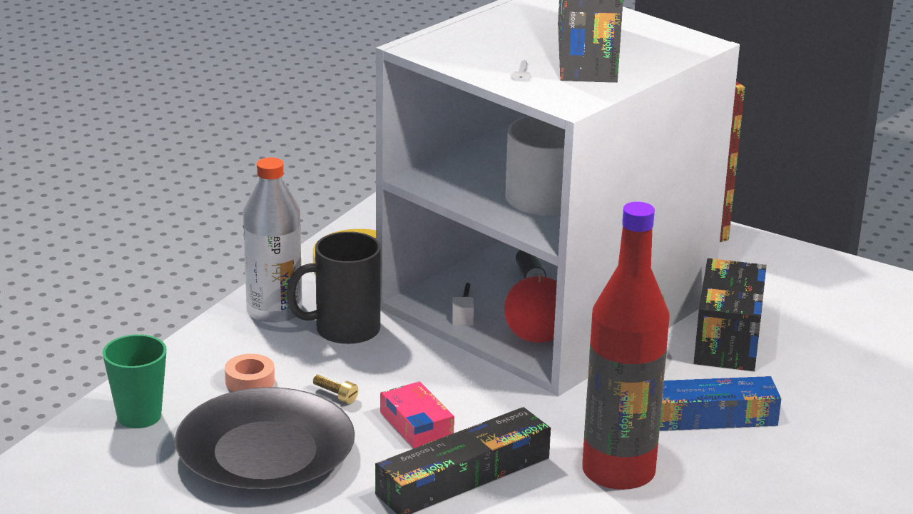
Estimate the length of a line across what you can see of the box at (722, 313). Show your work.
Actual size ≈ 6.7 cm
Edge pixels: (699, 311), (760, 318)
Apparent size = √((760 − 699)² + (318 − 311)²) = 61 px
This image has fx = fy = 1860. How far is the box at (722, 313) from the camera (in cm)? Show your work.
Depth = focal length × actual size / apparent size = 1860 × 6.7 / 61 = 204.3 cm
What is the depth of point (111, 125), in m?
4.471
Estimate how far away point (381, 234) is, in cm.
214.9
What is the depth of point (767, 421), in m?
1.996
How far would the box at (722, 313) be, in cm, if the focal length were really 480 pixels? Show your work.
Depth = focal length × actual size / apparent size = 480 × 6.7 / 61 = 52.7 cm
